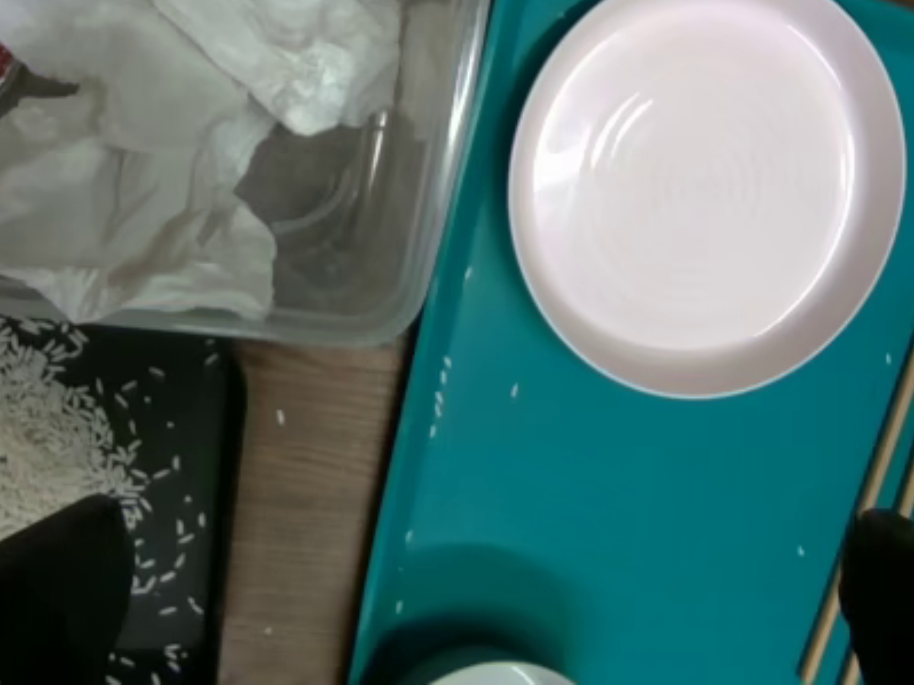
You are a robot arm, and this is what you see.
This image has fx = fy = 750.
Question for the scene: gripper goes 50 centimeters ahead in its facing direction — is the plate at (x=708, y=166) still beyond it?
no

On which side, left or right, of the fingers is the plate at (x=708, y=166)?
Going by the photo, right.

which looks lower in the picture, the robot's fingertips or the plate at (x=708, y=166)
In the picture, the robot's fingertips appear lower than the plate at (x=708, y=166).

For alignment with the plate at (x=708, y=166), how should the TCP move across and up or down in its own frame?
Move the gripper 9.8 centimeters to the right and 3.0 centimeters down.

